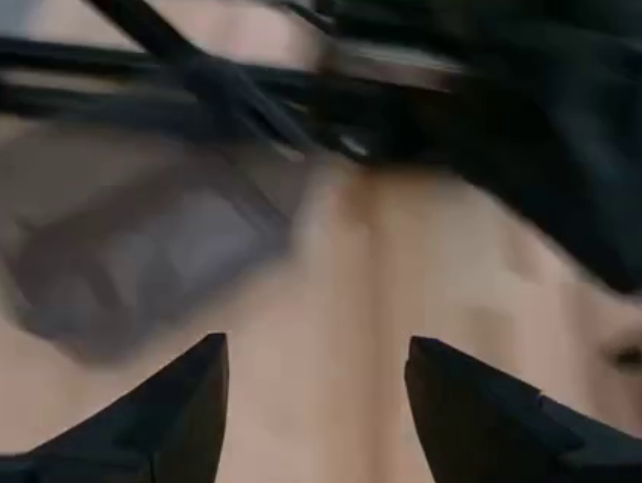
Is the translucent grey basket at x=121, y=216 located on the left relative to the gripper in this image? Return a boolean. True
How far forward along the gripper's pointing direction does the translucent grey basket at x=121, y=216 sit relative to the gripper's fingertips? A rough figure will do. Approximately 25 cm.
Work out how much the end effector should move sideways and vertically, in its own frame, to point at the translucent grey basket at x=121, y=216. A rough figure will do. Left: 13 cm, then down: 4 cm.
